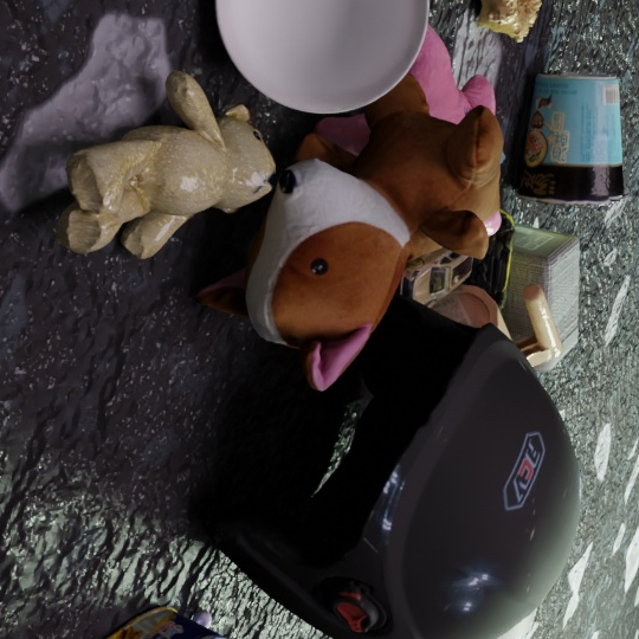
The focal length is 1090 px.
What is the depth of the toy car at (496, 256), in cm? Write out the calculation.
Endpoints: (511, 215), (484, 291)
Real size ~ 7.4 cm
Size in the image = sqrt((511 - 484)**2 + (291 - 215)**2) = 81 px
Depth = focal length * real size / size in the image = 1090 * 7.4 / 81 = 99.6 cm
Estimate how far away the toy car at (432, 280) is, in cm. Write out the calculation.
Endpoints: (402, 294), (467, 257)
Real size ~ 6.4 cm
Size in the image = sqrt((467 - 402)**2 + (294 - 257)**2) = 75 px
Depth = focal length * real size / size in the image = 1090 * 6.4 / 75 = 93.0 cm
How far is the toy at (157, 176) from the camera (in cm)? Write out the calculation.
Endpoints: (63, 238), (260, 132)
Real size ~ 11.5 cm
Size in the image = sqrt((260 - 63)**2 + (238 - 132)**2) = 224 px
Depth = focal length * real size / size in the image = 1090 * 11.5 / 224 = 56.0 cm
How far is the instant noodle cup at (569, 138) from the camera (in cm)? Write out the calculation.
Endpoints: (569, 75), (569, 203)
Real size ~ 12.4 cm
Size in the image = 203 - 75 = 128 px
Depth = focal length * real size / size in the image = 1090 * 12.4 / 128 = 105.6 cm
